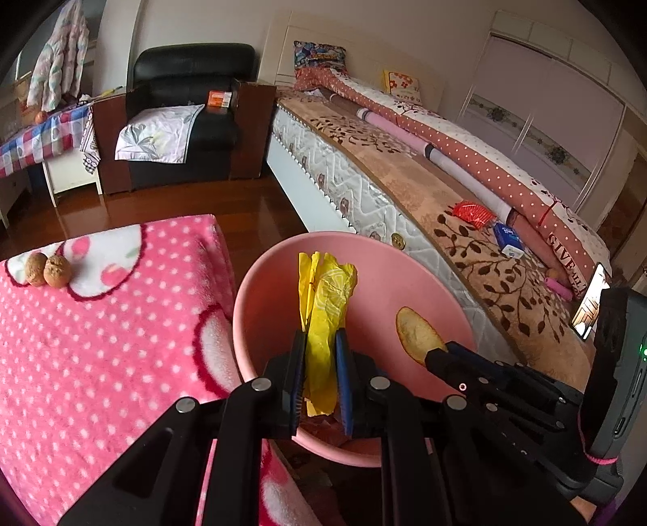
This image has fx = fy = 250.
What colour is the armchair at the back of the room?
The armchair is black.
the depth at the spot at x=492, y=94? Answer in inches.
~66.2 inches.
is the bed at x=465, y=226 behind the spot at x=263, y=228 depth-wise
No.
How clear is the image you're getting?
Mostly sharp, with dark corners
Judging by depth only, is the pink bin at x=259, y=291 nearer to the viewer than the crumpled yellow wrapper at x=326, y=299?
No.
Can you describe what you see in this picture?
My gripper is holding a crumpled wrapper over a round bin in a bedroom, with a bed, a black armchair and a surface covered by a spotted cloth around it.
